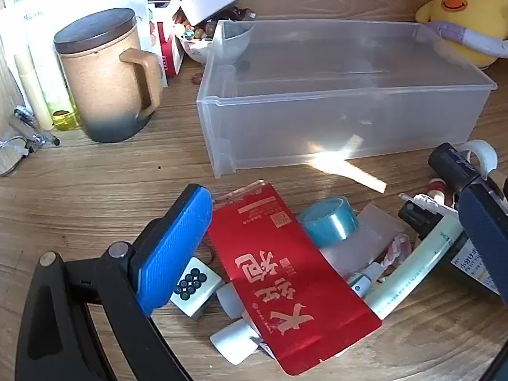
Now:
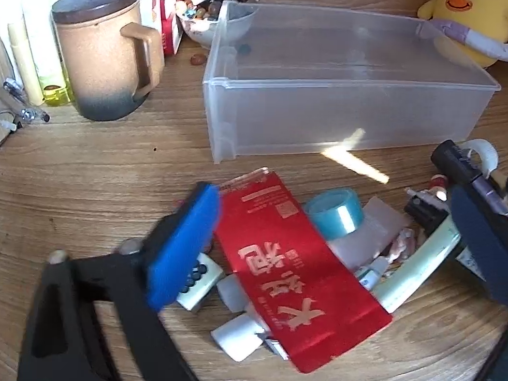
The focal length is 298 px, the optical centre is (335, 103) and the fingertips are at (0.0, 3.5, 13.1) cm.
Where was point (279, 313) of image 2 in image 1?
[271, 318]
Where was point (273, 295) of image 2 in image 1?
[266, 301]
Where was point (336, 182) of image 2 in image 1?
[334, 191]
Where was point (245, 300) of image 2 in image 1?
[241, 307]
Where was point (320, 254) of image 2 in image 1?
[312, 261]
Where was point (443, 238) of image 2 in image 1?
[436, 243]
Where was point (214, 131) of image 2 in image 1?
[212, 147]
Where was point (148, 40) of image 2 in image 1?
[145, 64]
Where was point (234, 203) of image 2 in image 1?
[231, 215]
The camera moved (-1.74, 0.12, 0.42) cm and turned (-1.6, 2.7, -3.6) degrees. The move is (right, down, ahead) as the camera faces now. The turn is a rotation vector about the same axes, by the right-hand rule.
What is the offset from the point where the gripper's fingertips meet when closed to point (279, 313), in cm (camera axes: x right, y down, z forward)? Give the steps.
Same point in image 1: (271, 318)
Lens distortion: too large to triangulate
Estimated depth ~ 11.4 cm
Right of the camera ~ -2.7 cm
Down from the camera ~ 10.0 cm
From the fingertips = (right, down, depth) - fingertips = (-2.7, 10.0, 11.4) - (0.0, 3.5, 13.1) = (-2.7, 6.5, -1.7) cm
If I closed now, would that point be between the fingertips? no
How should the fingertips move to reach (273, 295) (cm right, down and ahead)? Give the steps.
Same point in image 1: (266, 301)
Lens distortion: too large to triangulate
Estimated depth ~ 12.2 cm
Right of the camera ~ -3.1 cm
Down from the camera ~ 9.4 cm
From the fingertips = (right, down, depth) - fingertips = (-3.1, 9.4, 12.2) - (0.0, 3.5, 13.1) = (-3.1, 5.9, -0.9) cm
If I closed now, would that point be between the fingertips? no
